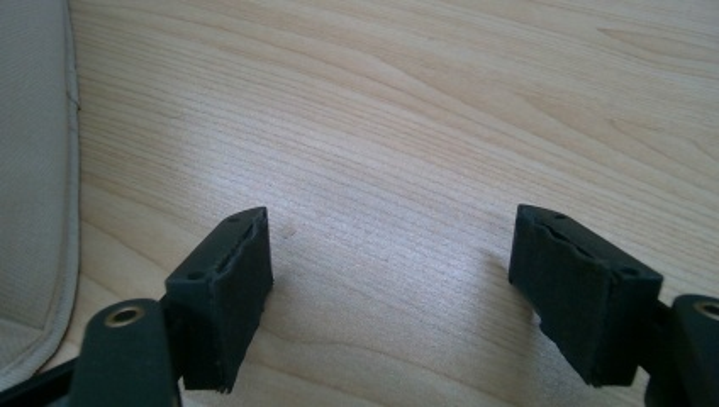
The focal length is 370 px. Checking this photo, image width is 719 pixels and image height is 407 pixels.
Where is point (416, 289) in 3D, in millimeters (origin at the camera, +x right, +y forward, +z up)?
(16, 104, -24)

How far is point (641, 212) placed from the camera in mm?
115

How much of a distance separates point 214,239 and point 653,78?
17.2 cm

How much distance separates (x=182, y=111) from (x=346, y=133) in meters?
0.06

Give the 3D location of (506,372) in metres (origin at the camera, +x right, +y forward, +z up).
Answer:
(0.037, 0.093, -0.043)

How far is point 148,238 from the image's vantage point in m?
0.11

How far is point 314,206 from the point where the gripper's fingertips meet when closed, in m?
0.02

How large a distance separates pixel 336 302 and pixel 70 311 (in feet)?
0.24

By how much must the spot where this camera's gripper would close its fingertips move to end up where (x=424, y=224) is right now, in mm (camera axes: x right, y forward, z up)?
(12, 2, 0)

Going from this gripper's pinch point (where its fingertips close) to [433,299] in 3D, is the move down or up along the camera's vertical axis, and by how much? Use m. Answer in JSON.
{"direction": "down", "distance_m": 0.020}

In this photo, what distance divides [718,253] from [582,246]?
0.08 m

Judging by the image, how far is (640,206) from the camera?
0.12 metres

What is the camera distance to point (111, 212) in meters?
0.12

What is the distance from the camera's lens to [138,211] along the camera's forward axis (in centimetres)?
11.8

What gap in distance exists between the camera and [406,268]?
10.7 centimetres

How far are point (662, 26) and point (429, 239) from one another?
15.1cm

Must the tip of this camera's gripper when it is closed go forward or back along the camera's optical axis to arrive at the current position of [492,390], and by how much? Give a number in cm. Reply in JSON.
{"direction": "back", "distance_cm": 2.1}

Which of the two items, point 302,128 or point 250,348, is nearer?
point 250,348

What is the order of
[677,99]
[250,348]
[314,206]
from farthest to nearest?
[677,99] → [314,206] → [250,348]

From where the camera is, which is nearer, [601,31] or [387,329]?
[387,329]

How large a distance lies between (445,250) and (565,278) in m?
0.04

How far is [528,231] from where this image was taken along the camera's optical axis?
80 millimetres

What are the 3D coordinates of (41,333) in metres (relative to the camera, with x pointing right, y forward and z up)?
(-0.085, 0.099, -0.035)

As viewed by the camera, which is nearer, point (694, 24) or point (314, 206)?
point (314, 206)

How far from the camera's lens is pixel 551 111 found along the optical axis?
0.14 metres

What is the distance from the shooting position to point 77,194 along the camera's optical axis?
0.392ft

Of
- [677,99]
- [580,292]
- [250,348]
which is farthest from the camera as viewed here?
[677,99]
